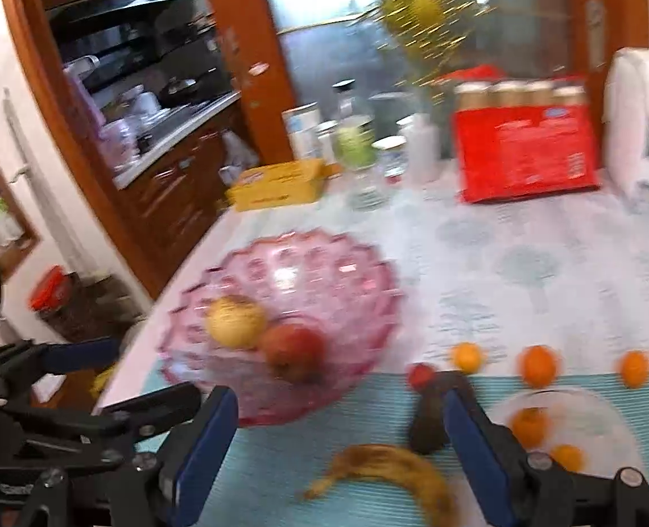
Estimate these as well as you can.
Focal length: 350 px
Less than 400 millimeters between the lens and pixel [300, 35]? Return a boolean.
false

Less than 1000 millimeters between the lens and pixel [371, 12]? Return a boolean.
true

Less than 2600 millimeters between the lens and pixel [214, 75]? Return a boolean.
true

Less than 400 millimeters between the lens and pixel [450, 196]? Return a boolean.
false

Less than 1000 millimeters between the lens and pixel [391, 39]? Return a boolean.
true

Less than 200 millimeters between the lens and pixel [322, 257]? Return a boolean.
false

